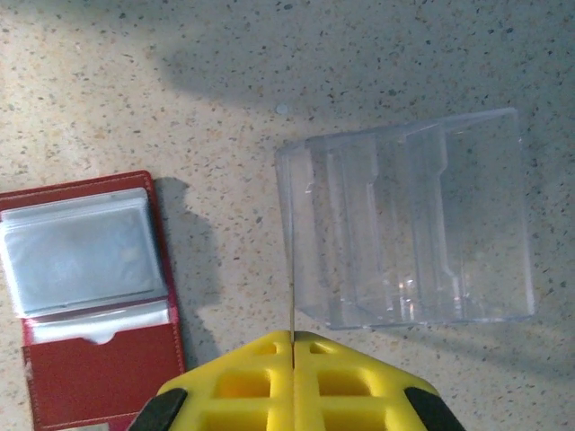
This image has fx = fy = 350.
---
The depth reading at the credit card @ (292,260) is 23.1 cm.
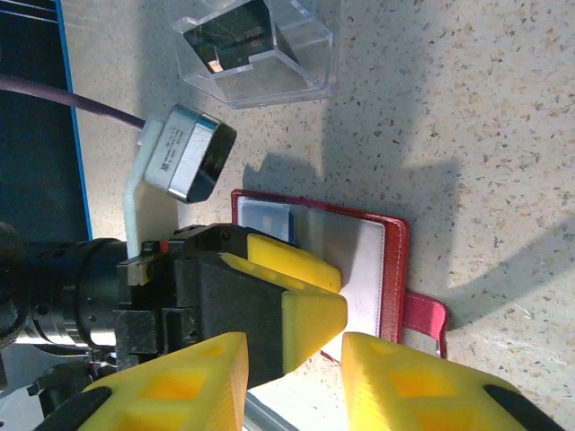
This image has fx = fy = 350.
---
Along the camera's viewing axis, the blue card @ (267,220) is 25.1 cm out.
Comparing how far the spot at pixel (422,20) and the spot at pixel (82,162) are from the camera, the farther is the spot at pixel (82,162).
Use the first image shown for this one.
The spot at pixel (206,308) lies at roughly 23.3 cm from the camera.
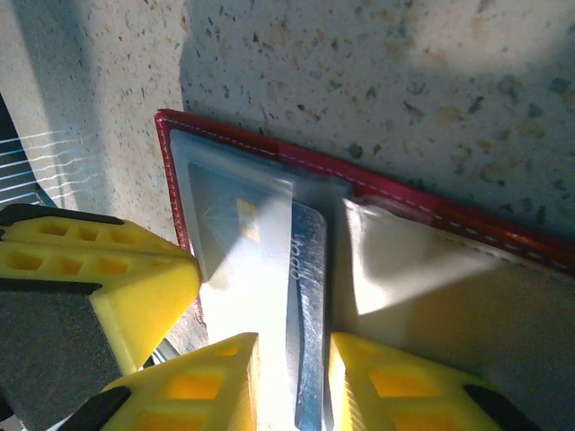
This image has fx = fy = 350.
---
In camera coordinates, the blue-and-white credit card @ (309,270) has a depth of 8.3 cm.
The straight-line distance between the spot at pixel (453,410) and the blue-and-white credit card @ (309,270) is 3.9 cm.
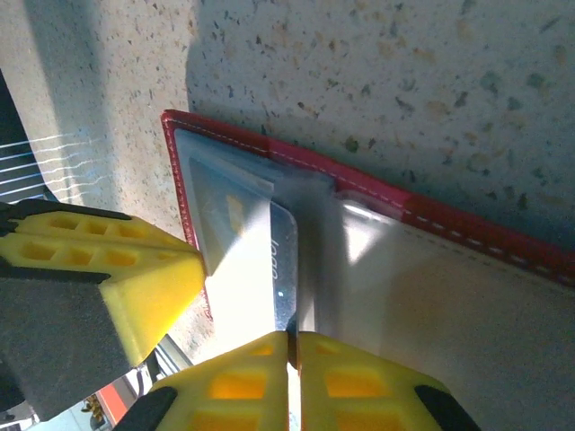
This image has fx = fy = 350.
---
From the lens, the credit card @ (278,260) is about 9.1 cm away.
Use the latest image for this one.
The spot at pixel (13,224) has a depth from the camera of 11.8 cm.
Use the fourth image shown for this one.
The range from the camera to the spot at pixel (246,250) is 10.7 cm.
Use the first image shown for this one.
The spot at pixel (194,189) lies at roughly 22.8 cm from the camera.
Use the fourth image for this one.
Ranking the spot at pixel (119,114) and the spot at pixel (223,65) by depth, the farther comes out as the spot at pixel (119,114).
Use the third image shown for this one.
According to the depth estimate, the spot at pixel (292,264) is 8.6 cm from the camera.
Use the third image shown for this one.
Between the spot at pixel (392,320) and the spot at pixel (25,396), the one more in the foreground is the spot at pixel (392,320).
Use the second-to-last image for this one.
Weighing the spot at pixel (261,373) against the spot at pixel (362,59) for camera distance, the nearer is the spot at pixel (362,59).
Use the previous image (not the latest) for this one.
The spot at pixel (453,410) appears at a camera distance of 5.6 cm.
